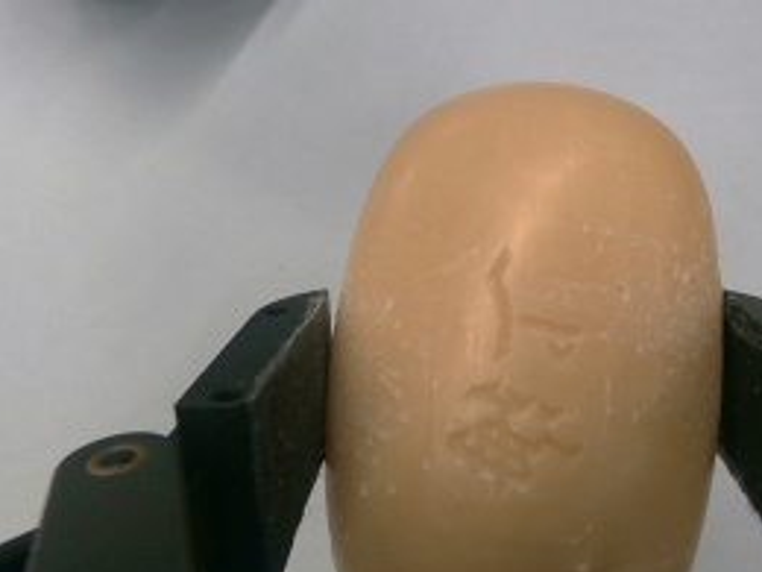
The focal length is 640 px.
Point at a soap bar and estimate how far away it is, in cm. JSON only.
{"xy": [523, 403], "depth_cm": 7.9}
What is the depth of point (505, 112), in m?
0.09
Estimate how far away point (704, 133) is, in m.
0.19
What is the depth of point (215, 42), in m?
0.20
